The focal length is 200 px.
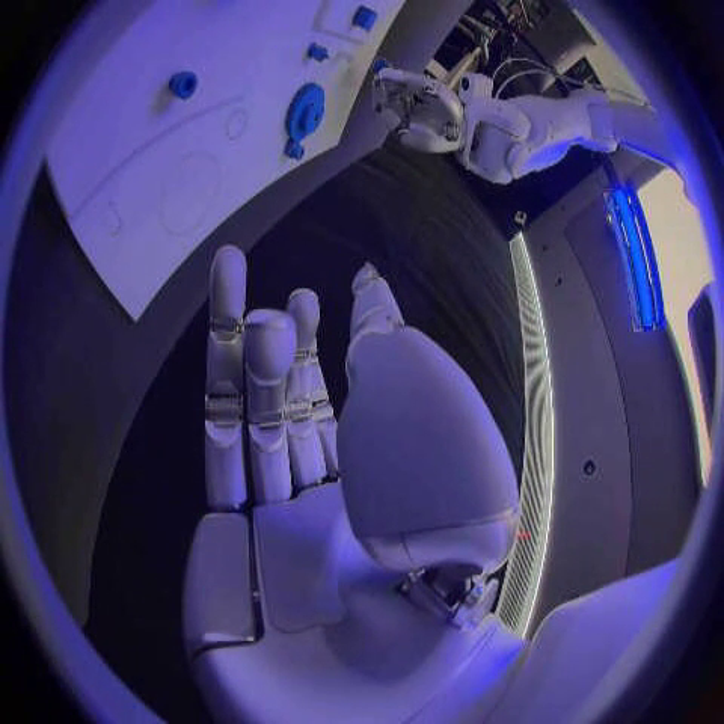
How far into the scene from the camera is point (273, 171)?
20.2 centimetres

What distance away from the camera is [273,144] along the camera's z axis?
16.8cm

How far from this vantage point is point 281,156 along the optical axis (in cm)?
19.4

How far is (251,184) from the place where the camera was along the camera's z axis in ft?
0.595

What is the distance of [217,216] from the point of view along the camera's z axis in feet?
0.537
